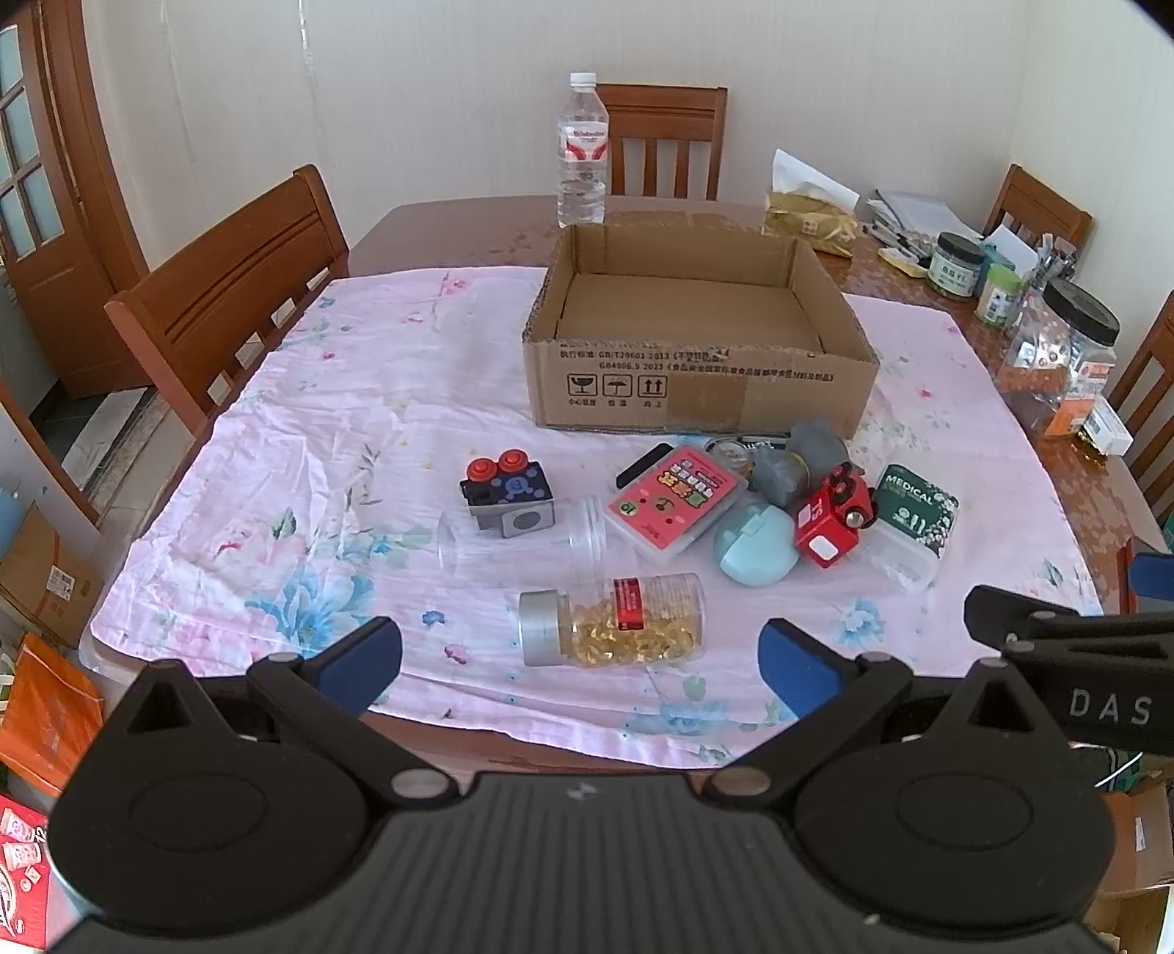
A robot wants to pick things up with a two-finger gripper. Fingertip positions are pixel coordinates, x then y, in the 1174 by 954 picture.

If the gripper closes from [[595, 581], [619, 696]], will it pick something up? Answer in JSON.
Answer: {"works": true}

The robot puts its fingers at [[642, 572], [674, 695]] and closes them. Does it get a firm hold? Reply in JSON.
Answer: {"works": true}

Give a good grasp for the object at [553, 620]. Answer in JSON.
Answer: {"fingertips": [[606, 587], [618, 686]]}

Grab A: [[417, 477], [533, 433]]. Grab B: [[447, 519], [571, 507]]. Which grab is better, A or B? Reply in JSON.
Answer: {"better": "B", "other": "misses"}

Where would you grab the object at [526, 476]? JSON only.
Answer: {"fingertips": [[451, 514], [561, 488]]}

